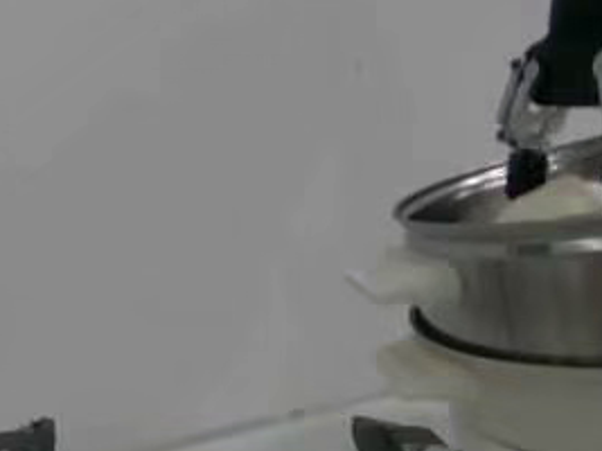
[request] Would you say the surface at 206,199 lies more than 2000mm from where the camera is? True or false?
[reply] false
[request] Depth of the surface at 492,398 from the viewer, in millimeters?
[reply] approximately 422mm
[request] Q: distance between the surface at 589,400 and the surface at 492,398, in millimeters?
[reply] approximately 54mm
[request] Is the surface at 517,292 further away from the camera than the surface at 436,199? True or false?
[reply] false
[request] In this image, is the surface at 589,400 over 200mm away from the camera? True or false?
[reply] true
